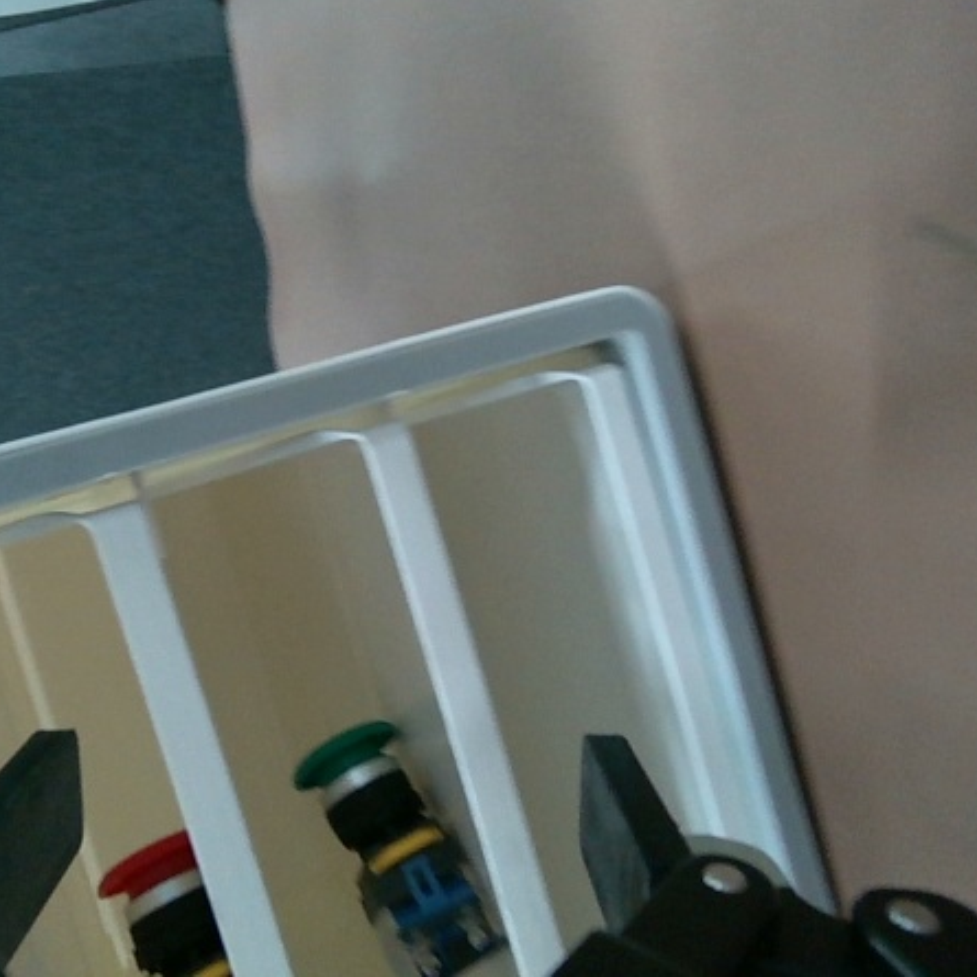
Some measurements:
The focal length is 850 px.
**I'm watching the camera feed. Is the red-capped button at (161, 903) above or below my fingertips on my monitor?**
below

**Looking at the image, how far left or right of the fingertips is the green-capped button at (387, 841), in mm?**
right: 11mm

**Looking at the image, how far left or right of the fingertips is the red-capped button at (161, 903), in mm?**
left: 55mm

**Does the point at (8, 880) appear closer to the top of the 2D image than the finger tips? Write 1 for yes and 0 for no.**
0

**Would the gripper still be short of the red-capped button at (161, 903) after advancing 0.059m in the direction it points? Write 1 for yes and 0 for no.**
1

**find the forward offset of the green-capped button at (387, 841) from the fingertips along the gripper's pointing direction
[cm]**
8.7cm

